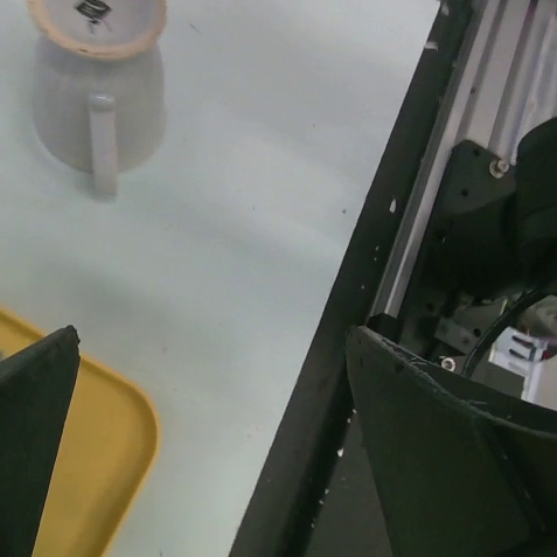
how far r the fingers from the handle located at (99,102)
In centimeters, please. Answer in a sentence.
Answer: The gap from the gripper tips to the handle located at (99,102) is around 14.8 centimetres.
